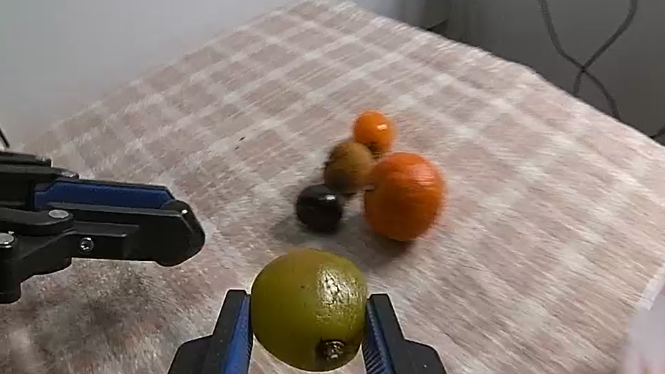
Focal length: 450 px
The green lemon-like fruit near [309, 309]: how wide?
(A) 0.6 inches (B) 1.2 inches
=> B
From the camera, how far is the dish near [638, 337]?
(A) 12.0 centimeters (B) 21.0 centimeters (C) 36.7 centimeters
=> A
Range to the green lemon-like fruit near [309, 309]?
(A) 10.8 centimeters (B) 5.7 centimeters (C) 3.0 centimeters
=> A
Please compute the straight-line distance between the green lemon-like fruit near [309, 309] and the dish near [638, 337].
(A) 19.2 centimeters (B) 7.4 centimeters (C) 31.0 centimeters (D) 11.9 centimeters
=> D
